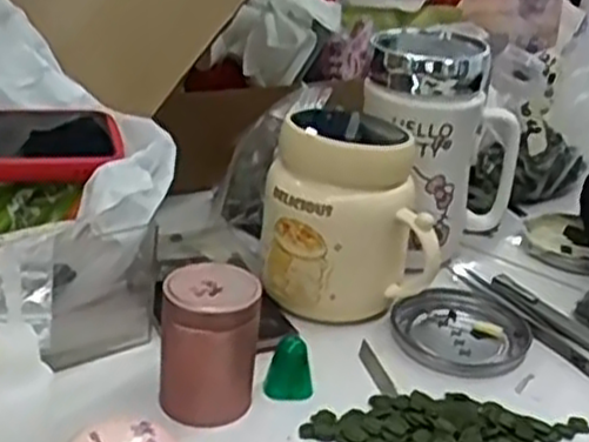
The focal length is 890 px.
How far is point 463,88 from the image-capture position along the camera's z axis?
0.531 metres

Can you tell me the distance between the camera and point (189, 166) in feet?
2.144

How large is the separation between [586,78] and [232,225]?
1.148 ft

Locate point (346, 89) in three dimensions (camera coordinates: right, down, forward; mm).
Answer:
(41, -102, 693)

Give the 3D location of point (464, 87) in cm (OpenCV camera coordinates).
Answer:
(10.3, -8.0, 53.0)

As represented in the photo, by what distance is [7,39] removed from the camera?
1.775ft

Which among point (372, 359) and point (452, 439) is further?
point (372, 359)

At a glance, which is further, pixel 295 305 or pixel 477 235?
pixel 477 235

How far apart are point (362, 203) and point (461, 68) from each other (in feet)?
0.378

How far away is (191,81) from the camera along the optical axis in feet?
2.109

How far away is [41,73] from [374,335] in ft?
0.828

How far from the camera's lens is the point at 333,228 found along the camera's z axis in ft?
1.572

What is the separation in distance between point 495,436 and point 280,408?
10.5cm

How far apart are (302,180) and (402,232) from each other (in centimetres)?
6.5

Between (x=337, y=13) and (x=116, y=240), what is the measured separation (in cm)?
32.7

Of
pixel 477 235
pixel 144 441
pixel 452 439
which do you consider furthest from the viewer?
pixel 477 235

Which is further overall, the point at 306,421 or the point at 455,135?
the point at 455,135

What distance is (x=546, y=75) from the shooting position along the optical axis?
0.684m

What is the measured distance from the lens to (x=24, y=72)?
21.22 inches

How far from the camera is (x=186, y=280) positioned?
41.7 centimetres

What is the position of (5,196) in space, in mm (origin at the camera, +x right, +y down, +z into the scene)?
(-151, -13, 474)

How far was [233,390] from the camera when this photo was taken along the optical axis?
427mm

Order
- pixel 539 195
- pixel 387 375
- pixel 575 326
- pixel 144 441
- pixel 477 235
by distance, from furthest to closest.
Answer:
pixel 539 195 → pixel 477 235 → pixel 575 326 → pixel 387 375 → pixel 144 441
